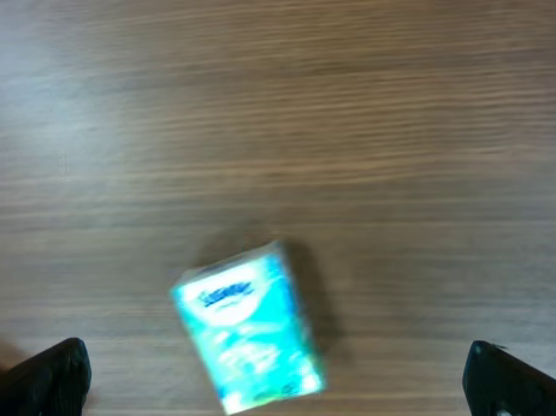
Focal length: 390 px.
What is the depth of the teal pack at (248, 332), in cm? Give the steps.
Real size ≈ 5.1 cm
Edge pixels: (199, 350), (300, 315)
Size in the image = √((300 - 199)² + (350 - 315)²) = 107 px
Distance = focal length × real size / size in the image = 390 × 5.1 / 107 = 18.6 cm
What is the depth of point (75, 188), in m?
0.206
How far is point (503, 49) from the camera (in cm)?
17.4
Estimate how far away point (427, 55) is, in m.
0.177
